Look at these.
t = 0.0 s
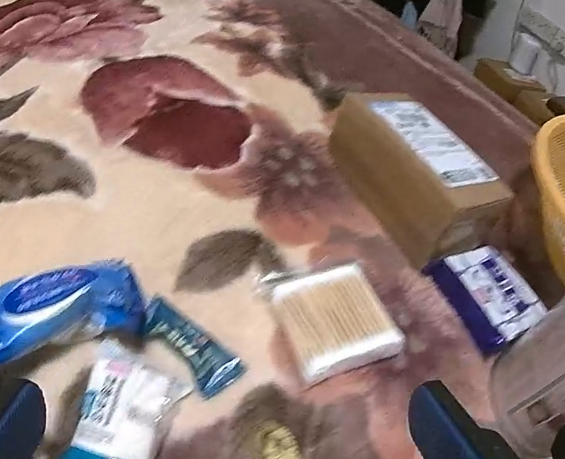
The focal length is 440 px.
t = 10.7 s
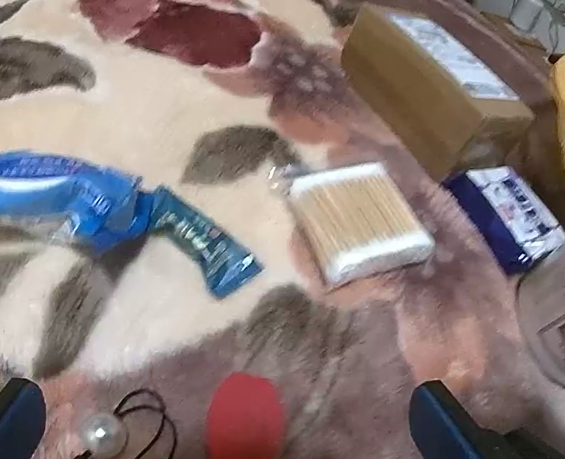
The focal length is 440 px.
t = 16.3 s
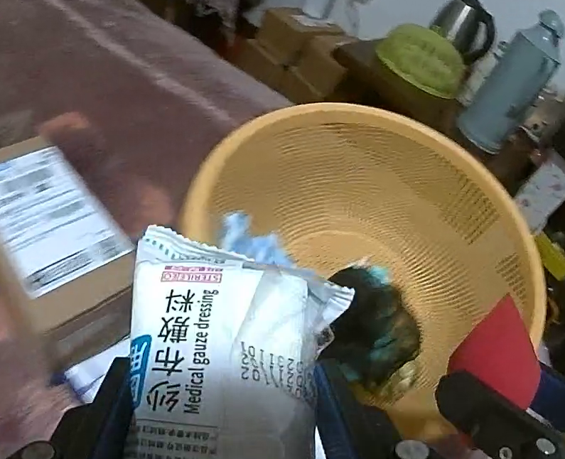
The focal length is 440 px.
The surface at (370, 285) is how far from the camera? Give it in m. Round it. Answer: 0.28 m
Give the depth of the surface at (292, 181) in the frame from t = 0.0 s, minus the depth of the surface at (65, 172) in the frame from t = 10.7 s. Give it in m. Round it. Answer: 0.20 m
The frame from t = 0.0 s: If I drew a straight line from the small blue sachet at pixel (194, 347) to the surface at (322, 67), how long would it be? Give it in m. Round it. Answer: 0.43 m
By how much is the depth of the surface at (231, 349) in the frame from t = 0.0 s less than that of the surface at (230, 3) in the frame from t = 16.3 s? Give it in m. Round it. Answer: 1.04 m
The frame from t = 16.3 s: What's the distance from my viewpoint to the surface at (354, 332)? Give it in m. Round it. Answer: 0.26 m
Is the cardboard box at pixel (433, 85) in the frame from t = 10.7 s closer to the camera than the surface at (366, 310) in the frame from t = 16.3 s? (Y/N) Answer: N
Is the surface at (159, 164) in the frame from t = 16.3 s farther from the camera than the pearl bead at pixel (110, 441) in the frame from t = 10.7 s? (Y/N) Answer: Y
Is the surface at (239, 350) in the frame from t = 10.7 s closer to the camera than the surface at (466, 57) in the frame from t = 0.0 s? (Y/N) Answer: Y
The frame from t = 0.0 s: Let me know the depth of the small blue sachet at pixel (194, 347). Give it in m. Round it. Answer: 0.27 m
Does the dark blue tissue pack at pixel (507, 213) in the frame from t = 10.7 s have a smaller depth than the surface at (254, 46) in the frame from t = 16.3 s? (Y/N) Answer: Y
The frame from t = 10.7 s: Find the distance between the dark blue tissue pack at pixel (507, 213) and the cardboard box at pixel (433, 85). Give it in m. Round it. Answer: 0.12 m
